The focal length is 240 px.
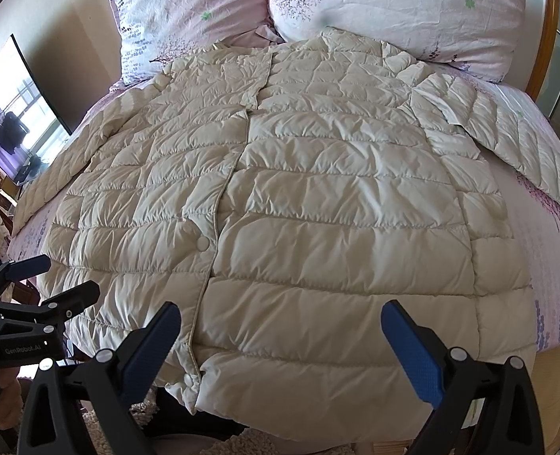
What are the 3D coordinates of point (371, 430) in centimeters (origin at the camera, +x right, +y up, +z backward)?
(4.7, -10.3, -8.6)

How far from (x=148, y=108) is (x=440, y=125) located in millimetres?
391

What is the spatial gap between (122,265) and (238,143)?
0.140 meters

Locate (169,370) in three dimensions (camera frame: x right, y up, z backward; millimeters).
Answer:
(-67, -86, -118)

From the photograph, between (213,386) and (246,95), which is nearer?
(213,386)

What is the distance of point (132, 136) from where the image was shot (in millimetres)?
269

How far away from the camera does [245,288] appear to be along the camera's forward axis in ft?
0.406

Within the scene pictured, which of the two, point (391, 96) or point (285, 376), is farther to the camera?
point (391, 96)

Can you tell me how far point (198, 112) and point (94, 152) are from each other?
19.0cm

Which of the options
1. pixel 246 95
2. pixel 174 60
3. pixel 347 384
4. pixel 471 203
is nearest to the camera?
pixel 347 384

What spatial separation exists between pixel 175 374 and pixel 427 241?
171 millimetres

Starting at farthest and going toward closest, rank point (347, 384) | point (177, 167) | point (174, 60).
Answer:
point (174, 60) → point (177, 167) → point (347, 384)

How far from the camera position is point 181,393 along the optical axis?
114mm

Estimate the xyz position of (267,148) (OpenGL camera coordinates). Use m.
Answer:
(-0.010, 0.060, -0.179)

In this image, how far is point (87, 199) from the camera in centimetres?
21.0

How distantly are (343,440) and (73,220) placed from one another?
0.316 metres

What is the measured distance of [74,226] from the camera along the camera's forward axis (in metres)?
0.198

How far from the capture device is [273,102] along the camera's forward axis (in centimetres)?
23.3

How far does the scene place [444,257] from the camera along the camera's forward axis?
0.118 meters

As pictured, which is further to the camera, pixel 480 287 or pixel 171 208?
pixel 171 208

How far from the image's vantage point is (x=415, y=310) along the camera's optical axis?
108 mm

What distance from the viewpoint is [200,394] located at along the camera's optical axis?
104 mm

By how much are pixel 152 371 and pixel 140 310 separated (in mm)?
74
